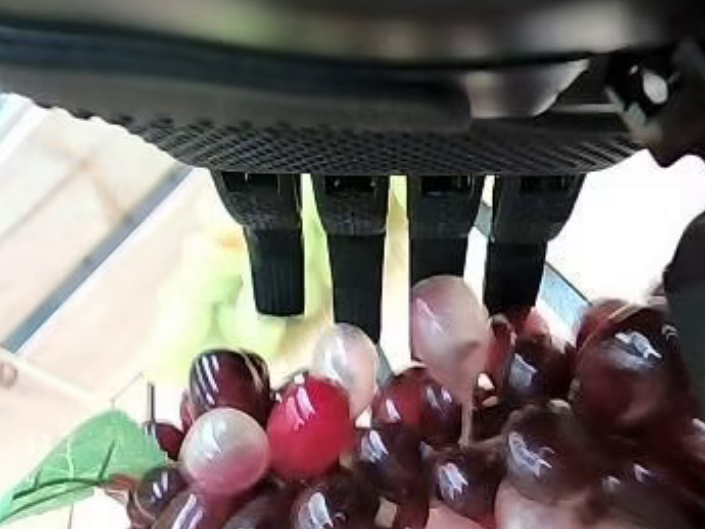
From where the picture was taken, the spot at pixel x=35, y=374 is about 15.2 inches away.
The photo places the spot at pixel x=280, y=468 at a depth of 5.5 inches.
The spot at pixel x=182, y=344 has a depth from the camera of 12.1 inches.
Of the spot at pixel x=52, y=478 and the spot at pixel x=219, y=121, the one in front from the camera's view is the spot at pixel x=219, y=121.
